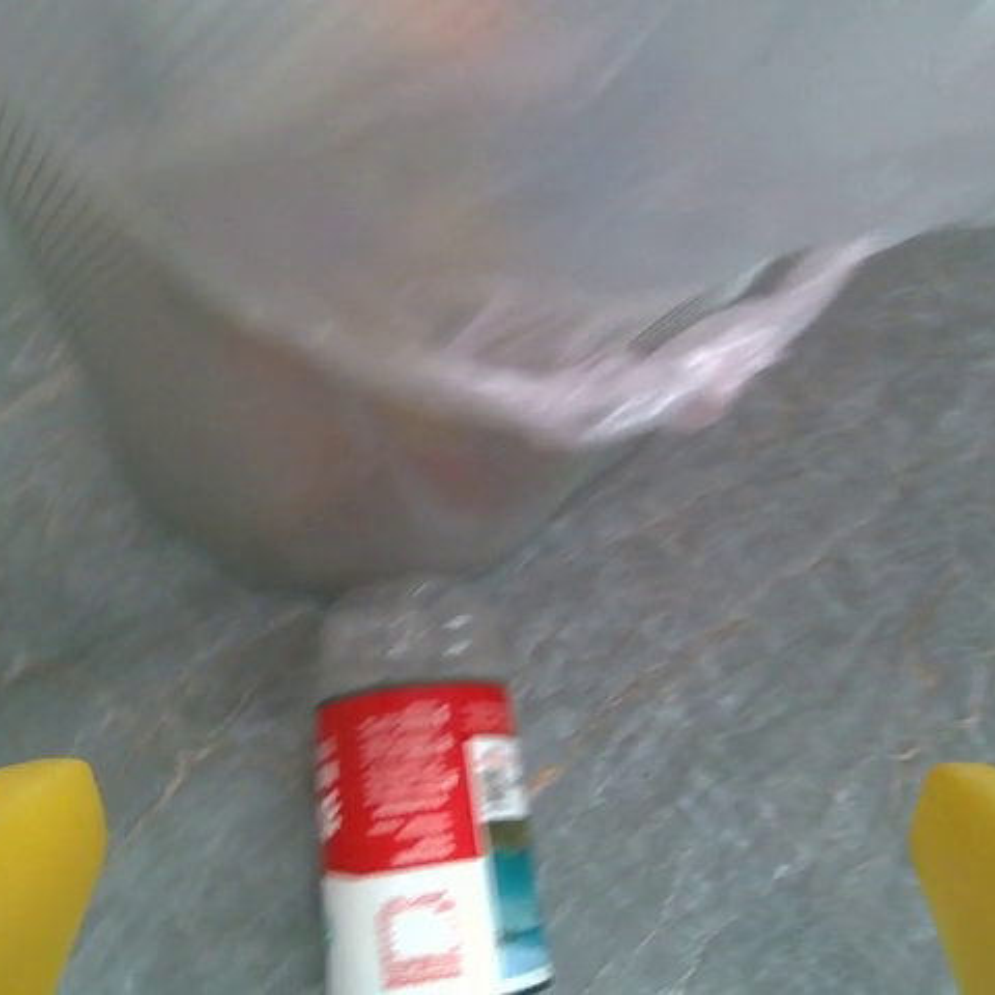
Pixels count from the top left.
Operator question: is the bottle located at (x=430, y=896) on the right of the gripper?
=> no
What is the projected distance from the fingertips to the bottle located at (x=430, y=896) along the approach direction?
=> roughly 3 in
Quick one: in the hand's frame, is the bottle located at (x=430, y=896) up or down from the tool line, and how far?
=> down by 5 in
